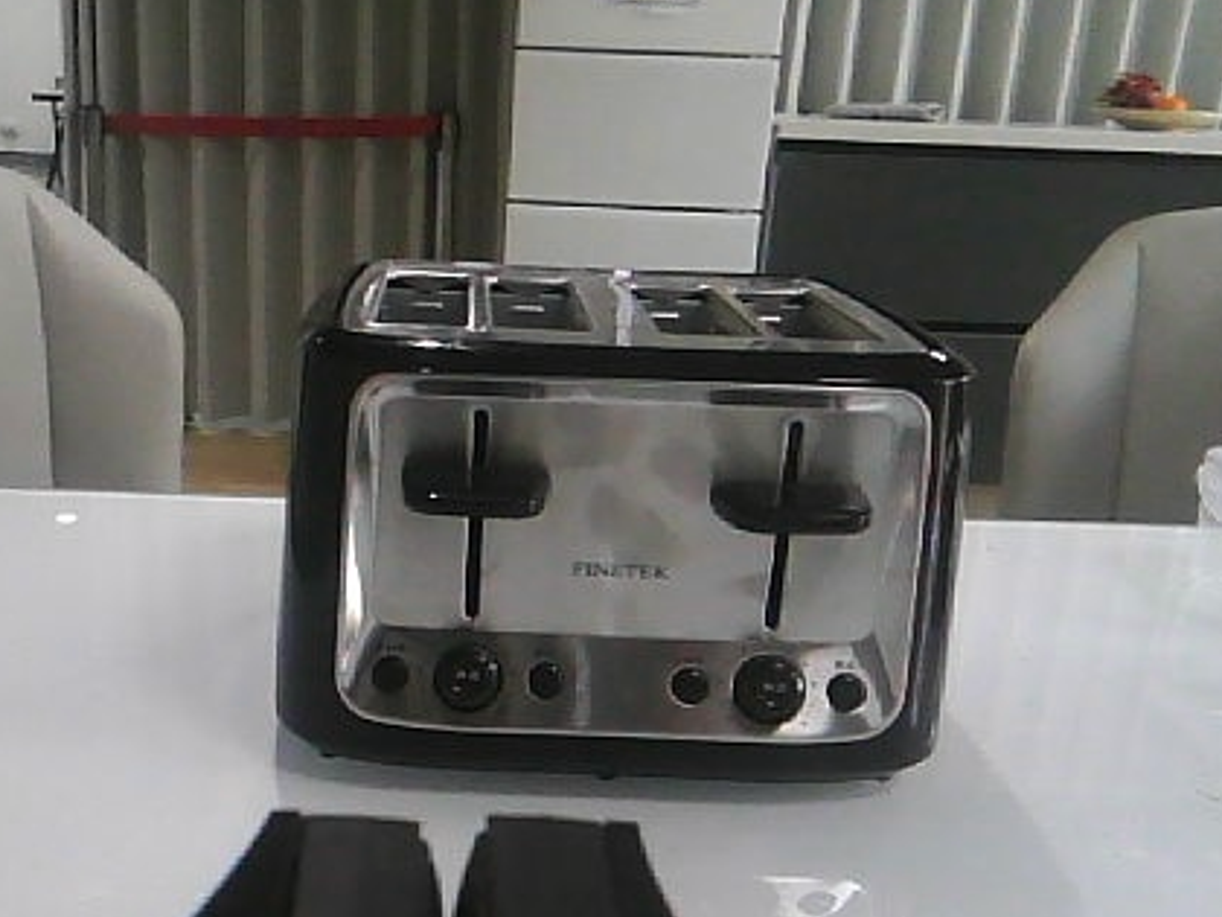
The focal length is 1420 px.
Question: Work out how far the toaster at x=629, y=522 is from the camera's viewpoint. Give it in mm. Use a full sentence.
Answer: In this image, the depth of the toaster at x=629, y=522 is roughly 533 millimeters.

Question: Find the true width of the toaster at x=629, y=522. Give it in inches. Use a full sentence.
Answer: In reality, the toaster at x=629, y=522 is 9.8 inches wide.

